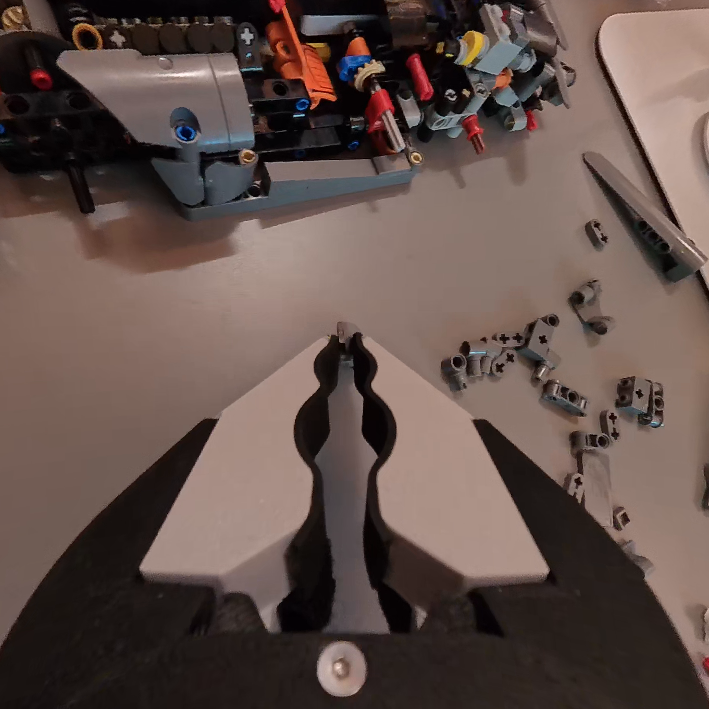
1. camera distance: the surface at (x=272, y=420) less than the surface at (x=430, y=602)? Yes or no?
no
2. Determine whether the surface at (x=672, y=519) is positioned farther from the camera than the surface at (x=591, y=629). Yes or no?
yes
3. What's the depth to the surface at (x=333, y=447), in cm?
15.8 centimeters
4. The surface at (x=37, y=15) or the surface at (x=372, y=85): which one is farther away from the camera?
the surface at (x=372, y=85)
5. how far apart the surface at (x=372, y=85) and the surface at (x=37, y=15)
Report lengths in cm.
11.1 centimeters
6. distance the surface at (x=333, y=447) and the surface at (x=430, y=602)
Report lengths in cm.
9.2 centimeters
